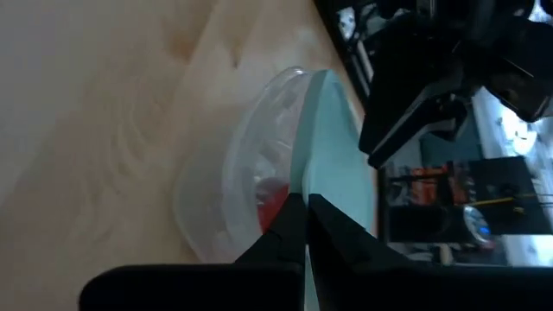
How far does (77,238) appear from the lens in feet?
0.403

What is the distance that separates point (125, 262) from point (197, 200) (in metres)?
0.056

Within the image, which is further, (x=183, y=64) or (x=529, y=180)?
(x=529, y=180)

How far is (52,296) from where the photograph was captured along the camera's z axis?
0.113 meters

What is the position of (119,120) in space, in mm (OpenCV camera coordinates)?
(-84, -19, 147)

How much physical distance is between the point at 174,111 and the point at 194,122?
0.055 feet

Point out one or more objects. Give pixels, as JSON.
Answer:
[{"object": "bandage", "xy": [272, 203]}]

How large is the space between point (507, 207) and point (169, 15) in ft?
8.598

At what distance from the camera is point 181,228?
6.70 inches

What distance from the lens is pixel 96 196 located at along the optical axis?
0.433ft

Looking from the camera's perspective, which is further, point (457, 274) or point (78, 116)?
point (78, 116)

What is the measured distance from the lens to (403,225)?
1.009 m

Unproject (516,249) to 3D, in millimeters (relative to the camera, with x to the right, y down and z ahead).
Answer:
(2582, 1005, 3013)

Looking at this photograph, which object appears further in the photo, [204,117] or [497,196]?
[497,196]

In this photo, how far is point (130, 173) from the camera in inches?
5.80

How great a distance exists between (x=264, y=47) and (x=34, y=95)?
0.681ft

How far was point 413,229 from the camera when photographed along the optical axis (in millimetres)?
986

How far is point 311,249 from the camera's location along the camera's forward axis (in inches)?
3.43
